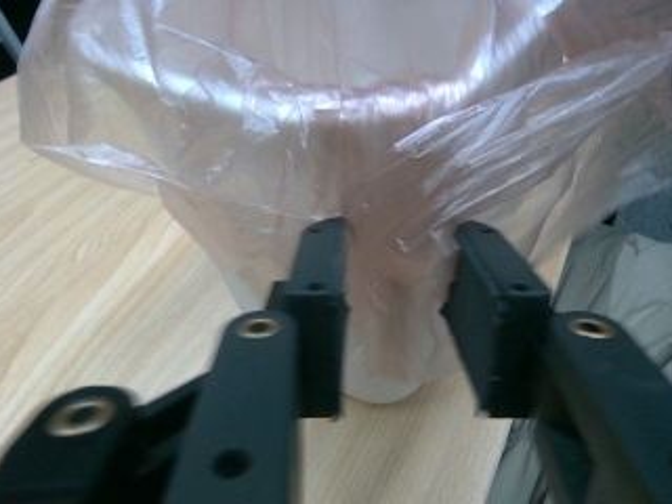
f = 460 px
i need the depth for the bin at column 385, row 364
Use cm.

14.5 cm

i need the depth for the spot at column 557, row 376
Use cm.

6.9 cm

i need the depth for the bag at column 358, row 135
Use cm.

10.2 cm

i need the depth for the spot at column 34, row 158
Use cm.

39.7 cm

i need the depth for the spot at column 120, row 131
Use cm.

12.7 cm

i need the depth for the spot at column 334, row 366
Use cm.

8.3 cm

